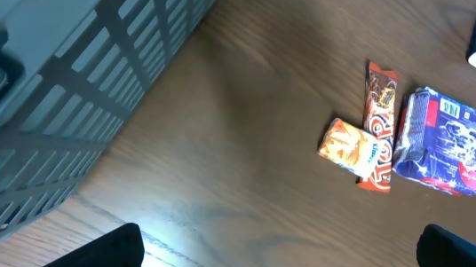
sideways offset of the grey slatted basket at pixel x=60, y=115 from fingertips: left by 13.1 cm
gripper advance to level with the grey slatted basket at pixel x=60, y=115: 8.9 cm
